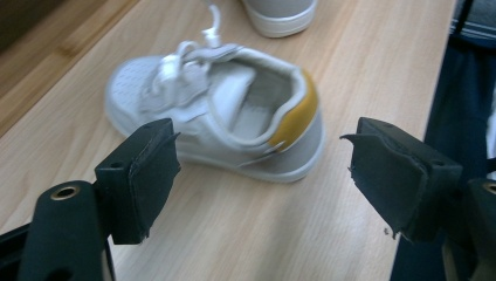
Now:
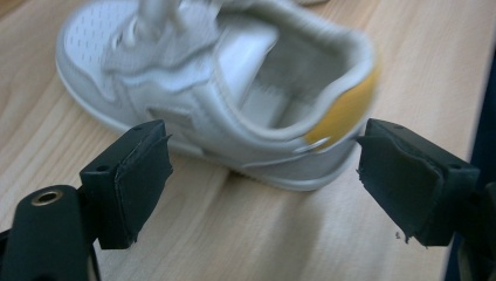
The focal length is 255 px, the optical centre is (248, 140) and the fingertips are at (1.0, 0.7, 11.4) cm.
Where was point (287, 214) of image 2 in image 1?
[278, 202]
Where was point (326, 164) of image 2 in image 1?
[297, 159]
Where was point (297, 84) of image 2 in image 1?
[277, 103]
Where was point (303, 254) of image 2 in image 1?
[294, 239]
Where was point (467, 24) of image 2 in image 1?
[420, 35]
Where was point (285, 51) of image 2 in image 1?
[264, 81]
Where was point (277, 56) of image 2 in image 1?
[260, 85]
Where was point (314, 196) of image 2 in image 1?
[296, 185]
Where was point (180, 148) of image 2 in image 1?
[195, 158]
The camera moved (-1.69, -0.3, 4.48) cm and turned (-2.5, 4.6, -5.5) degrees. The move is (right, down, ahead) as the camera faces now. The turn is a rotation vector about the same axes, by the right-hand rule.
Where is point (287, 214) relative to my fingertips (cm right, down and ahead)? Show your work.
Match in image 1: (278, 202)
Lens distortion: small
Without the rotation = (278, 202) rotated by (2.5, -4.6, 5.5) degrees = (252, 192)
Disparity in x = 252 - 287 = -35 px
Pixels from centre = 252 - 248 = 4 px
Depth = (focal length · move right - pixels from centre · move ahead) / disparity = (255 · (-1.69) - 4 · 4.48) / (-35) = (-430.95 - 17.92) / (-35) = -448.87 / (-35) = 12.8 cm
Right of the camera = (x - centre x) · depth / focal length = (287 - 248) · 12.8 / 255 = 2.0 cm
Down from the camera = (y - centre y) · depth / focal length = (214 - 140) · 12.8 / 255 = 3.7 cm
From the fingertips = (right, down, depth) - fingertips = (2.0, 3.7, 12.8) - (1.0, 0.7, 11.4) = (1.0, 3.0, 1.4) cm
Between the fingers? no
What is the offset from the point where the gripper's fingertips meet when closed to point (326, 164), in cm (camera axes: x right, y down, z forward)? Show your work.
Match in image 1: (297, 159)
Lens distortion: small
Without the rotation = (297, 159) rotated by (2.5, -4.6, 5.5) degrees = (274, 151)
Disparity in x = 274 - 326 = -52 px
Pixels from centre = 274 - 248 = 26 px
Depth = (focal length · move right - pixels from centre · move ahead) / disparity = (255 · (-1.69) - 26 · 4.48) / (-52) = (-430.95 - 116.48) / (-52) = -547.43 / (-52) = 10.5 cm
Right of the camera = (x - centre x) · depth / focal length = (326 - 248) · 10.5 / 255 = 3.2 cm
Down from the camera = (y - centre y) · depth / focal length = (164 - 140) · 10.5 / 255 = 1.0 cm
From the fingertips = (right, down, depth) - fingertips = (3.2, 1.0, 10.5) - (1.0, 0.7, 11.4) = (2.2, 0.3, -0.9) cm
Between the fingers? maybe
